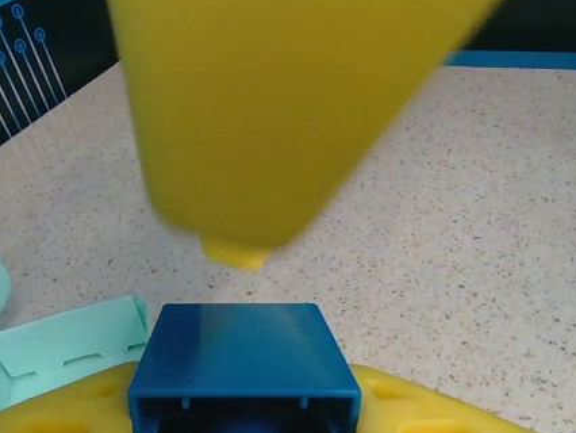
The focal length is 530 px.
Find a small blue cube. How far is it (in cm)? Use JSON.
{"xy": [245, 393], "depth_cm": 6.9}
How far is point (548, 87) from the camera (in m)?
0.531
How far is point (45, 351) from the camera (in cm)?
34.7
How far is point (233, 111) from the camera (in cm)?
4.2
